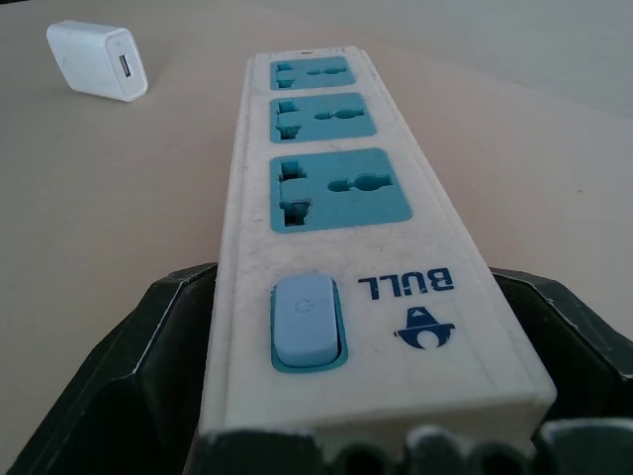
What's the range from the camera to the point at (70, 88)? Roughly is fine.
10 inches

I'm trying to figure out how much farther back the point at (105, 57) is than the point at (554, 293). Any idea? Roughly is fine.
6 inches

Between the point at (495, 366) and the point at (294, 213), what's the distance? Roughly is fine.
2 inches

